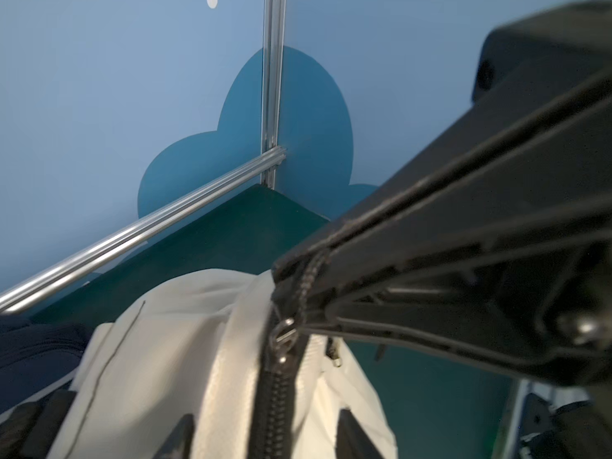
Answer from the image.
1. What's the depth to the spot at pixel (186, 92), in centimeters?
About 53.4cm
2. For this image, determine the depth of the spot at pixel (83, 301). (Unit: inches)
About 17.3in
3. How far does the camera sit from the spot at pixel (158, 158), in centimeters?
About 54.4cm
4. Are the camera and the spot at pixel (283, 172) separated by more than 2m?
No
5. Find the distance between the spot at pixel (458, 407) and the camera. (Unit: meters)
About 0.448m
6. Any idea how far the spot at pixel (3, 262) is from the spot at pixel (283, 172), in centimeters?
About 63.2cm
